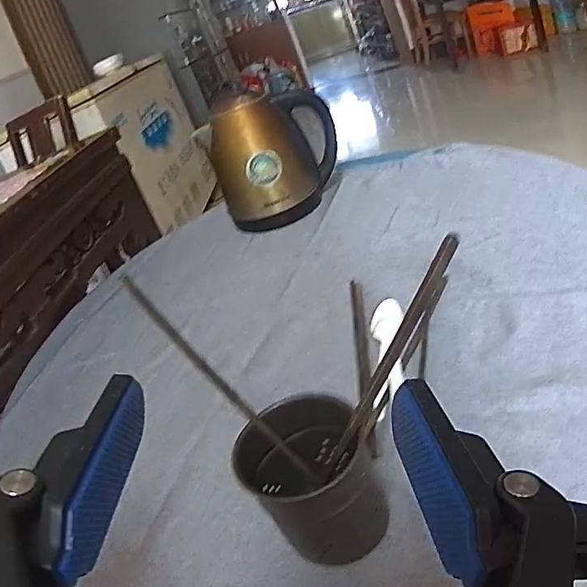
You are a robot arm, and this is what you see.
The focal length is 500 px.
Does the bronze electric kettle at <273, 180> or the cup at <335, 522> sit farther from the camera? the bronze electric kettle
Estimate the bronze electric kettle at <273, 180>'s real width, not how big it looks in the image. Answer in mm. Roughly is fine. 209mm
